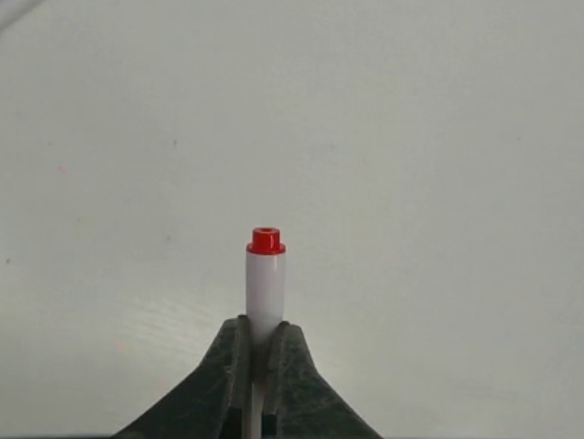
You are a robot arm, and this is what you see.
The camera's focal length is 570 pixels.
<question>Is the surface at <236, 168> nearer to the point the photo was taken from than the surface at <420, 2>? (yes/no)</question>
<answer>yes</answer>
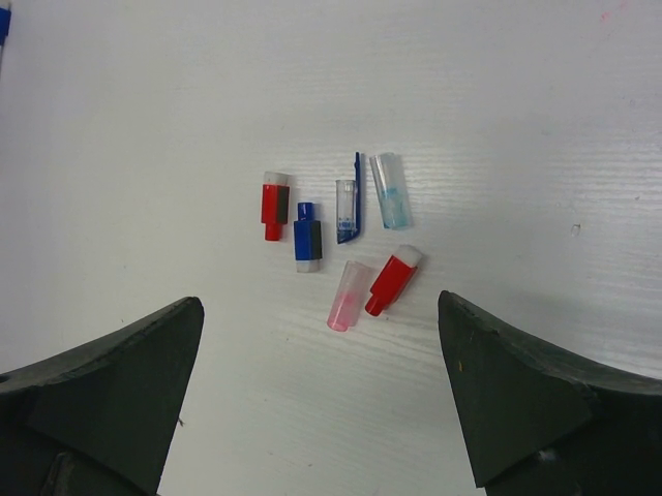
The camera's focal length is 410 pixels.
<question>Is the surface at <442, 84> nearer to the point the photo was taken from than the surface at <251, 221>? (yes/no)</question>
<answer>yes</answer>
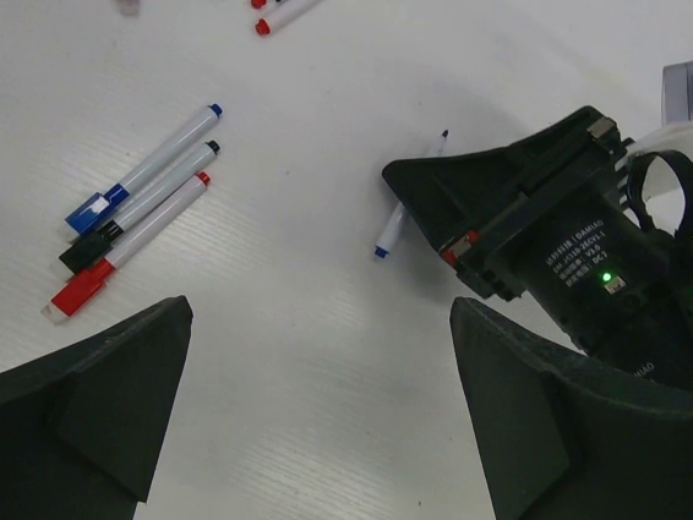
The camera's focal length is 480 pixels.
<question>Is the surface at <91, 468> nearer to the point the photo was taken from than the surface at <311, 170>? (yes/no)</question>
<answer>yes</answer>
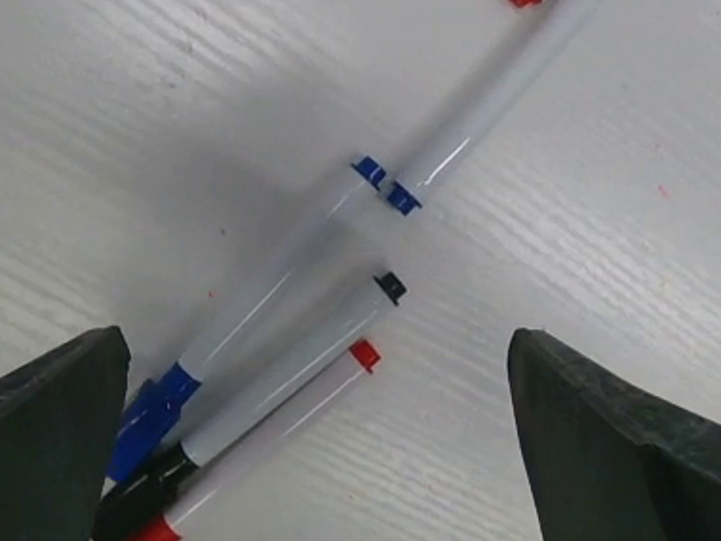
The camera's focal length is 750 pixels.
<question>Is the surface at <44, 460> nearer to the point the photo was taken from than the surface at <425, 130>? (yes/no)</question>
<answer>yes</answer>
